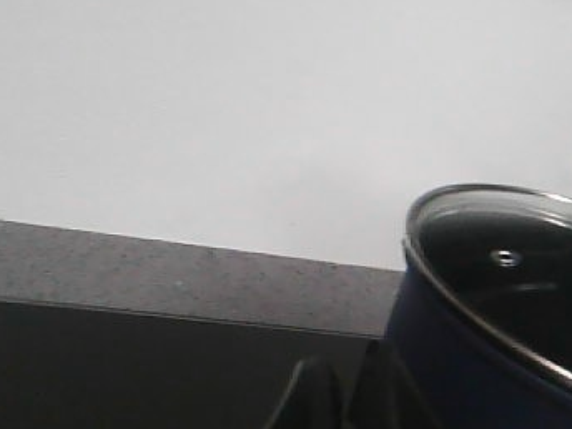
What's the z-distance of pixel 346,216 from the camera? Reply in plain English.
58.4cm, roughly.
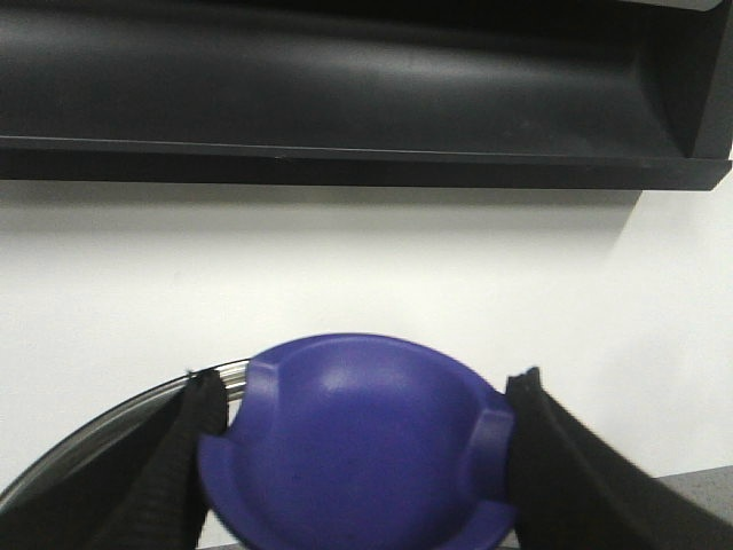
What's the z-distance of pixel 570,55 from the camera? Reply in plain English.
41.2cm, roughly.
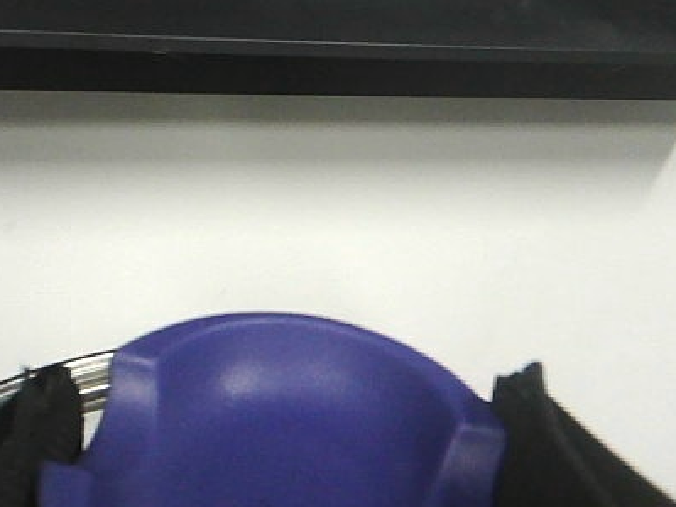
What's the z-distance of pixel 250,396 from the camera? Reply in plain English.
12.3cm, roughly.
